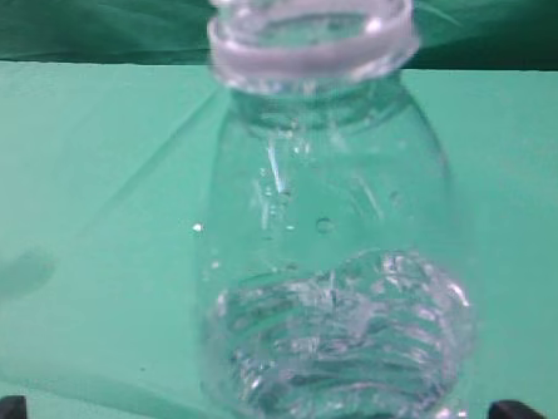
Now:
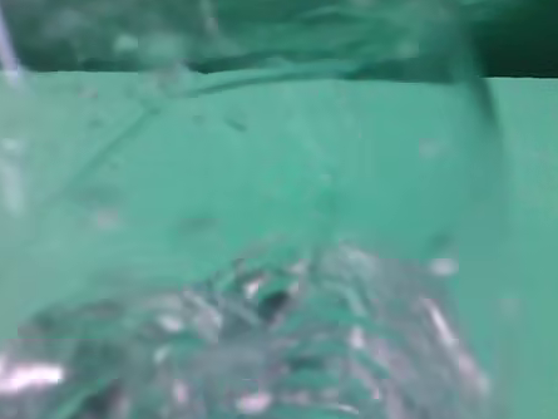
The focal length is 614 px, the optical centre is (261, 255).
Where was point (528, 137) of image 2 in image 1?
[533, 117]
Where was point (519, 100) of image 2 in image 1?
[528, 82]
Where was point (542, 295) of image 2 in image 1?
[535, 255]
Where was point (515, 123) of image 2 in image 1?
[523, 104]
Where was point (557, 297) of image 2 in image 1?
[547, 257]
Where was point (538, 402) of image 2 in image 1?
[525, 338]
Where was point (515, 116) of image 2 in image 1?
[524, 96]
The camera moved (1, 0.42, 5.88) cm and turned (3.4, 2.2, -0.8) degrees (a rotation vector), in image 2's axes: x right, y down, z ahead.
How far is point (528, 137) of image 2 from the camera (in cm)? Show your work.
Match in image 1: (533, 117)
Lens distortion: small
Corrected for the turn = (533, 117) rotated by (-3.4, -2.2, 0.8) degrees = (504, 160)
Parallax in x = 504 - 528 = -24 px
Pixels from centre = 504 - 261 = 243 px
Depth = (focal length * move right - pixels from centre * move ahead) / parallax = (614 * 1 - 243 * 5.88) / (-24) = (614 - 1428.84) / (-24) = -814.84 / (-24) = 34.0 cm
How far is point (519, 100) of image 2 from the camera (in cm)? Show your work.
Match in image 1: (528, 82)
Lens distortion: small
Corrected for the turn = (528, 82) rotated by (-3.4, -2.2, 0.8) degrees = (499, 127)
Parallax in y = 127 - 100 = 27 px
Pixels from centre = 127 - 255 = -128 px
Depth = (focal length * move down - pixels from centre * move ahead) / parallax = (614 * 0.42 - (-128) * 5.88) / 27 = (257.88 - (-752.64)) / 27 = 1010.52 / 27 = 37.4 cm
